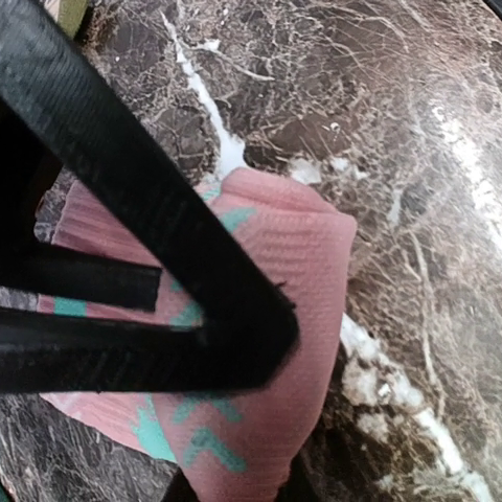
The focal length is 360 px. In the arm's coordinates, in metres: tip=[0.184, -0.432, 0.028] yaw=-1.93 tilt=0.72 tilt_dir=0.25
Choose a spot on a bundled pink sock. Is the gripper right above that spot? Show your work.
Bundled pink sock: at (235, 445)
Spot straight below the gripper: (264, 425)
Error right in the image ≈ 0.013 m (measured parallel to the ground, though from here the point appears left of the landing spot)
Error up in the image ≈ 0.011 m (measured parallel to the ground, though from here the point appears below the landing spot)
Image right, in the arm's axes = (cos(yaw), sin(yaw)) = (cos(-1.93), sin(-1.93)) = (-0.352, -0.936)
Image up, in the arm's axes = (-sin(yaw), cos(yaw)) = (0.936, -0.352)
Move = error right · image right + error up · image up = 0.013 · (-0.352, -0.936) + 0.011 · (0.936, -0.352) = (0.006, -0.016) m
Goal = tip + move = (0.184, -0.432) + (0.006, -0.016) = (0.190, -0.448) m
Length of the move = √(0.006² + (-0.016)²) = 0.017 m
Lined up (within 0.02 m)? 0.017 < 0.02, so yes
